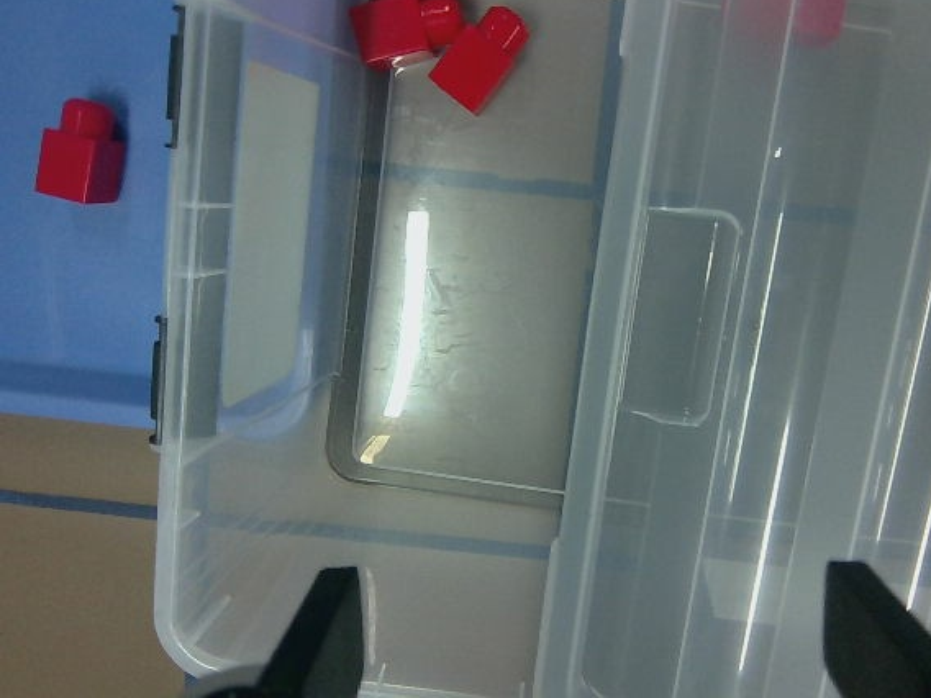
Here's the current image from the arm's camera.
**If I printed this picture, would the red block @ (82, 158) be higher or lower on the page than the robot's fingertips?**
Higher

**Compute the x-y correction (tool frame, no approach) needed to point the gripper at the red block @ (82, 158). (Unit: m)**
Left 0.267m and up 0.111m

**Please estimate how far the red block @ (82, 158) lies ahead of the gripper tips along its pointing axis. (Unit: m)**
Approx. 0.281m

